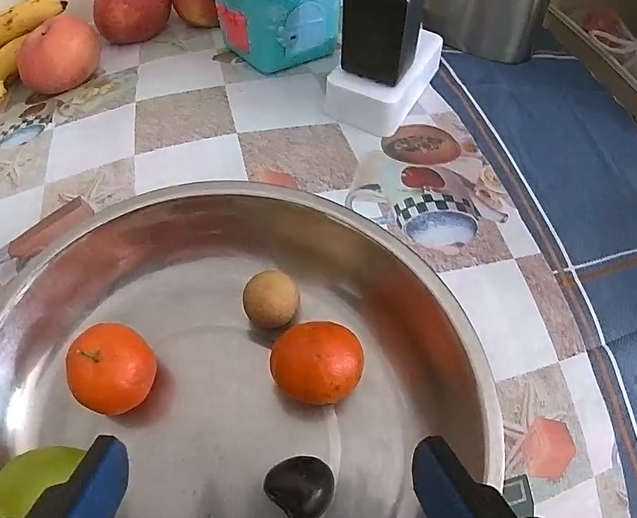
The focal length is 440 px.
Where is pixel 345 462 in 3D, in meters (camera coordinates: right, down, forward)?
(0.013, 0.084, 0.167)

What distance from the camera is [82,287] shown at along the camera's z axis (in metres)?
0.191

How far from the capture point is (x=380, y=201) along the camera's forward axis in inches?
9.48

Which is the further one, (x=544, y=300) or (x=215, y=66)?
(x=215, y=66)

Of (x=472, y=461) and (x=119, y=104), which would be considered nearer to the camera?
(x=472, y=461)

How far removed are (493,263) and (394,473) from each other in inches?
4.84

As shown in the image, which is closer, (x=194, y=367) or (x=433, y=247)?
(x=194, y=367)

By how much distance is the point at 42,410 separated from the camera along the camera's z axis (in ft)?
0.548

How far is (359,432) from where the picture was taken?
17.3 centimetres

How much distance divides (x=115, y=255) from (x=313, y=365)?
0.113m

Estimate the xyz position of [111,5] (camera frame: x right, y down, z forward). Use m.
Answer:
(-0.169, -0.232, 0.303)

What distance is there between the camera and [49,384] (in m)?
0.174

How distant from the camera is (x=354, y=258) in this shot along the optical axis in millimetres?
195

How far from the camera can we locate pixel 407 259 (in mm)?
183

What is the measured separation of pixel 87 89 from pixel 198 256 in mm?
214

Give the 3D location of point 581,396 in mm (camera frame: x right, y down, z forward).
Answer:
(137, 63, 184)

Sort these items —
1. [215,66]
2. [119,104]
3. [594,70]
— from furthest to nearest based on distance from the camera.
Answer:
[594,70]
[215,66]
[119,104]

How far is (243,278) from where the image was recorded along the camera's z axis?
209 mm

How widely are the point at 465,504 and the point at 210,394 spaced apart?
132mm

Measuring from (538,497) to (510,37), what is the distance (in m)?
0.362

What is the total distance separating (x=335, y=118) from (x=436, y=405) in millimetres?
191

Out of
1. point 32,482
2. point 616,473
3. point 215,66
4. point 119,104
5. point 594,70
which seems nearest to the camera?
point 32,482

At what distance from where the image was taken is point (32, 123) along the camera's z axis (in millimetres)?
281
